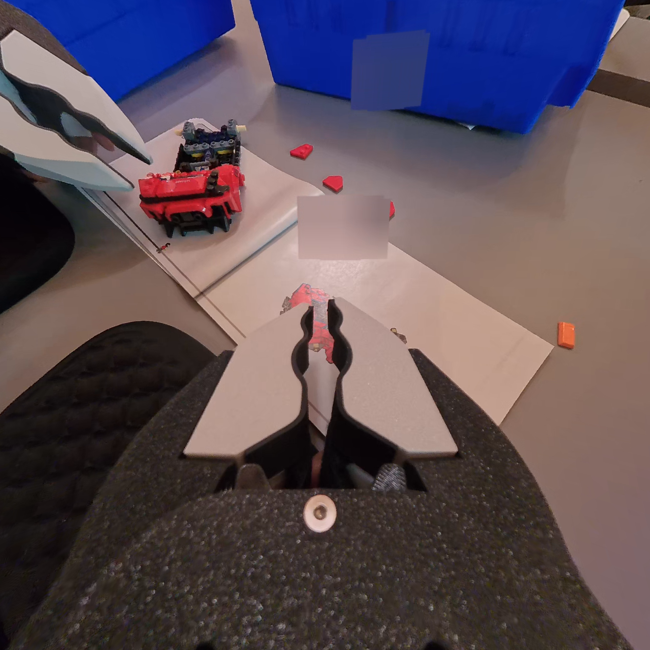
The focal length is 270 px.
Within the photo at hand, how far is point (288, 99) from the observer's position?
0.292m

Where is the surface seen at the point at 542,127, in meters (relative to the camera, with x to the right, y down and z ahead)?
(0.201, -0.182, 0.252)

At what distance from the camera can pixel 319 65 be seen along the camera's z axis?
10.46 inches

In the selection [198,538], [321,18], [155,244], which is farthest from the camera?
[321,18]

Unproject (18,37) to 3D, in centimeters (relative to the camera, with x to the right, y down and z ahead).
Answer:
(-18.3, -17.2, 16.3)

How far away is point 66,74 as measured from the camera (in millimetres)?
170

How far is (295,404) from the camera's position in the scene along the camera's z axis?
75 millimetres

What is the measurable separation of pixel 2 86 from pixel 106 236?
9.9 centimetres

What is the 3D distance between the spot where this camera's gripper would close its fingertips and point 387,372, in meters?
0.067

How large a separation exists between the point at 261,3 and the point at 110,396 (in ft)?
1.129

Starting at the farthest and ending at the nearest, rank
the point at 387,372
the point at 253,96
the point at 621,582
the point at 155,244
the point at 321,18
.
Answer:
1. the point at 253,96
2. the point at 321,18
3. the point at 155,244
4. the point at 621,582
5. the point at 387,372

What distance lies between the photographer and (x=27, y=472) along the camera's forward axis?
128 millimetres

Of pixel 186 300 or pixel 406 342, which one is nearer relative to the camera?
pixel 406 342

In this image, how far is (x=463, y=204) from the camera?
215 millimetres

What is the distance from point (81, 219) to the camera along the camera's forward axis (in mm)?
226

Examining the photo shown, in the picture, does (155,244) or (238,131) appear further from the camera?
(238,131)

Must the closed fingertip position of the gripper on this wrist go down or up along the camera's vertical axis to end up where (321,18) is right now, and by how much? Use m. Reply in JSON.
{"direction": "up", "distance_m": 0.251}

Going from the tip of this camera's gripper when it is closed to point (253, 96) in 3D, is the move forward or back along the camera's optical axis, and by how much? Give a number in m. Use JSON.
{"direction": "forward", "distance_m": 0.153}

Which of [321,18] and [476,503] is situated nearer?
[476,503]

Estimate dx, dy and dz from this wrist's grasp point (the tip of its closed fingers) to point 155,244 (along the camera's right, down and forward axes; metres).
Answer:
(-0.128, -0.052, 0.065)

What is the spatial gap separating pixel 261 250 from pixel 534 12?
23.3cm

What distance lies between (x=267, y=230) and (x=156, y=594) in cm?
20.0

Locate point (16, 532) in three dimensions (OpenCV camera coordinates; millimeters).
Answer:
(-133, 89, 117)

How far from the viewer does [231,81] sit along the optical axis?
1.025ft

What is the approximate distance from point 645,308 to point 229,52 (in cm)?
49.2

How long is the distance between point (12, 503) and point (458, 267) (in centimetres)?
27.1

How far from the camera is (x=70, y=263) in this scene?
8.11 inches
